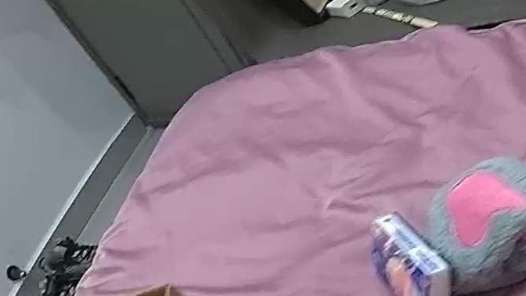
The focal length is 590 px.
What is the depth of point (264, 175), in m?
0.563
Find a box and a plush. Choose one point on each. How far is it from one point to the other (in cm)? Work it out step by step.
Box: pixel (408, 266), depth ≈ 36.7 cm
Plush: pixel (500, 220), depth ≈ 32.7 cm
Difference in the image plane ≈ 5.6 cm
Depth difference = 36.7 − 32.7 = 4.0 cm
Distance = √(difference in the image plane² + depth difference²) = √(5.6² + 4.0²) = 6.9 cm
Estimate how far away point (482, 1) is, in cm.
64.1
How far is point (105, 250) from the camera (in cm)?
62.6
